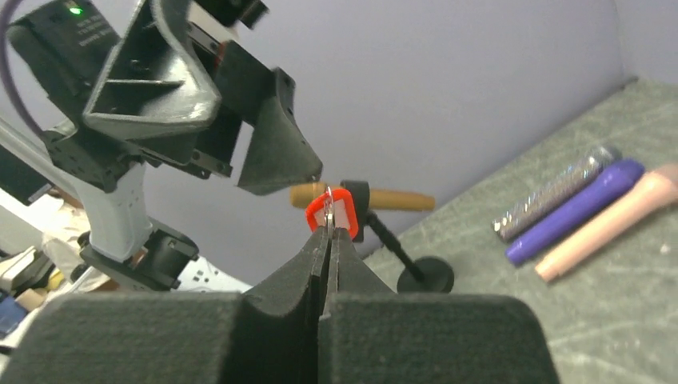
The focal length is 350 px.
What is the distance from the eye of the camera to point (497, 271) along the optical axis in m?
0.567

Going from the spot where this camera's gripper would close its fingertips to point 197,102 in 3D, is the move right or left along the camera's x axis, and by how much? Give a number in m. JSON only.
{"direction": "left", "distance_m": 0.061}

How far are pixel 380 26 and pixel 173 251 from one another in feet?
1.681

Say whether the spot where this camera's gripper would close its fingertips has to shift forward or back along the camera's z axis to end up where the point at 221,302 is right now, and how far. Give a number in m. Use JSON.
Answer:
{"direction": "back", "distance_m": 0.116}

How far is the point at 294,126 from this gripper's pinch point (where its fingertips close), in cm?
10.6

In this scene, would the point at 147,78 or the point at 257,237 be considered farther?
the point at 257,237

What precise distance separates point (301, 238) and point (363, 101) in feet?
1.112

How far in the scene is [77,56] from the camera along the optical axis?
9.56 inches

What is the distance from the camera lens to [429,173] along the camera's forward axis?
0.768m

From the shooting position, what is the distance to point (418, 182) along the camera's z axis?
77.4 cm

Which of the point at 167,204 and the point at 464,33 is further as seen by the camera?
the point at 167,204

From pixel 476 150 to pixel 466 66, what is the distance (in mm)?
183

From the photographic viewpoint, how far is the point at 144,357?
3.0 centimetres

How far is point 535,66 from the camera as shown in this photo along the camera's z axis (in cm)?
69.5

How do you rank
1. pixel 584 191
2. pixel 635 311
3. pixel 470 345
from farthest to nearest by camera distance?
1. pixel 584 191
2. pixel 635 311
3. pixel 470 345

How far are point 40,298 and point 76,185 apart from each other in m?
2.759

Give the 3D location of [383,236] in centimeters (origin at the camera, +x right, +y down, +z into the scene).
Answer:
(6.2, 7.5, 57.0)

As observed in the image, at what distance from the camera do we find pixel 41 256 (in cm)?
252.4

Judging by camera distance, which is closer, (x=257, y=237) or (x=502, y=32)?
(x=502, y=32)

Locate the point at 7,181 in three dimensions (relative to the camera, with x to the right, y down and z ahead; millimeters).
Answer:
(-713, -19, 725)

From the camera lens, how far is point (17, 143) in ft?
1.958

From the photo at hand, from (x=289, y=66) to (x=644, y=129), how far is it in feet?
2.081

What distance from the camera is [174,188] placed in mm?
705

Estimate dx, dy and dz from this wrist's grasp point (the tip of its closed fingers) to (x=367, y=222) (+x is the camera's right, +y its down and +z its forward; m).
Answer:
(0.041, 0.031, 0.399)

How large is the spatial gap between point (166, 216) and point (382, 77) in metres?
0.529

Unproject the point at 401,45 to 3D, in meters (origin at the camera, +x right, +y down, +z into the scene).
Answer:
(0.105, -0.270, 0.643)

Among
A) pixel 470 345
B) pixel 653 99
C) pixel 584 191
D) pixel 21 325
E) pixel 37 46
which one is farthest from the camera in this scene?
pixel 21 325
